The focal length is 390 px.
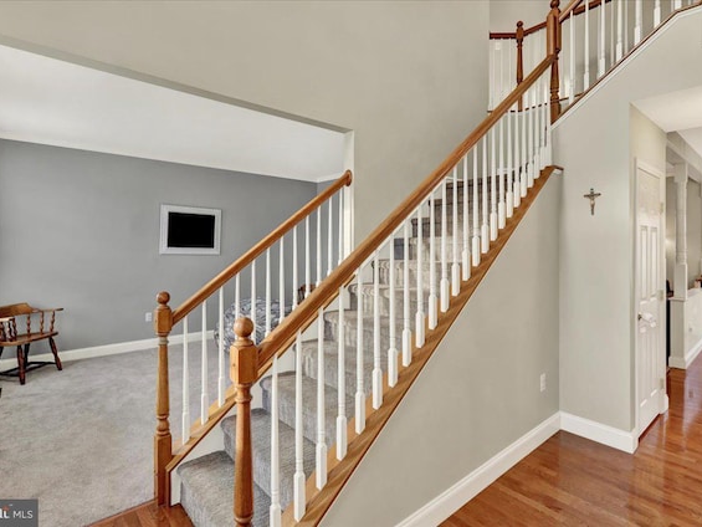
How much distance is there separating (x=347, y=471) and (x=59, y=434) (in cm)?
271

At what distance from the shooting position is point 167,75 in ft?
6.47

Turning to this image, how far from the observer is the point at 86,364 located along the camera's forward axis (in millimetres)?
4832

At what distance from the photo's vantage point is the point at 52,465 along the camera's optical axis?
252 cm

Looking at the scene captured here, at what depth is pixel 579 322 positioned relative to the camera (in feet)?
9.72

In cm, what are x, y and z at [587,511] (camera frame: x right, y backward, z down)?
(127, -208, 134)

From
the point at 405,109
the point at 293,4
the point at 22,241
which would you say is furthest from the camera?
the point at 22,241

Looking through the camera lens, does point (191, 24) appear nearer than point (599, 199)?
Yes

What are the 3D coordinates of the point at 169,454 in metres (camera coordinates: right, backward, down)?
(-1.00, -2.12, 1.05)

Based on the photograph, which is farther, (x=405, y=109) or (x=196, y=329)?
(x=196, y=329)

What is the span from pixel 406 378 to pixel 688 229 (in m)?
6.62

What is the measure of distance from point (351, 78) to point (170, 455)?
2695 millimetres

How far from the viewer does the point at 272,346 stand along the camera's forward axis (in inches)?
51.1

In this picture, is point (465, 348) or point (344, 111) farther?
point (344, 111)

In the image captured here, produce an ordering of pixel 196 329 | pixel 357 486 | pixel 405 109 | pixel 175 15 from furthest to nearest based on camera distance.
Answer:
1. pixel 196 329
2. pixel 405 109
3. pixel 175 15
4. pixel 357 486

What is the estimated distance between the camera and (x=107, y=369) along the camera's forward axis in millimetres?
4613

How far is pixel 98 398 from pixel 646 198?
509 cm

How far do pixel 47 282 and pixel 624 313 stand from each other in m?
6.18

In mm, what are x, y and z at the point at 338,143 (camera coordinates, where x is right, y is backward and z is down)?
(-159, -4996, -1555)

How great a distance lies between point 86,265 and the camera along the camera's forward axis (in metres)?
5.18

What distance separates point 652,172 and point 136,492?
4.23 metres

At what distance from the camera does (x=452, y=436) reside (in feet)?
6.80

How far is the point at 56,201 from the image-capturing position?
4949 millimetres
